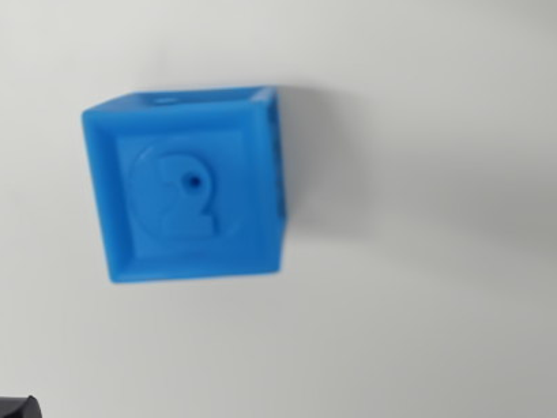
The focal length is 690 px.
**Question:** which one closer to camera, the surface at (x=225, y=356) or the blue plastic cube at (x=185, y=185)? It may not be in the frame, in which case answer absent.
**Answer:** The blue plastic cube at (x=185, y=185).

